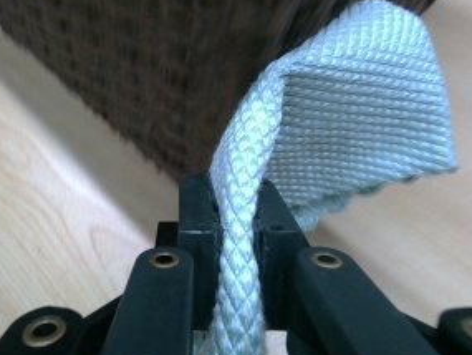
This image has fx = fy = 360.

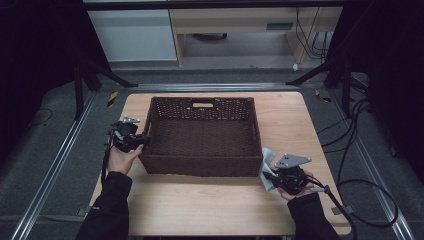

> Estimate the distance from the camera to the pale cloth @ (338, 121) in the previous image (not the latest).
~4.3 in
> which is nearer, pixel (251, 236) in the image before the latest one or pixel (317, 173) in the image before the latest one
pixel (251, 236) in the image before the latest one
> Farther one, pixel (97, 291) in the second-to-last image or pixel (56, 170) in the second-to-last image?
pixel (56, 170) in the second-to-last image
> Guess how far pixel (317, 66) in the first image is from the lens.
~3.7 in
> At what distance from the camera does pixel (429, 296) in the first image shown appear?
~7.0 in
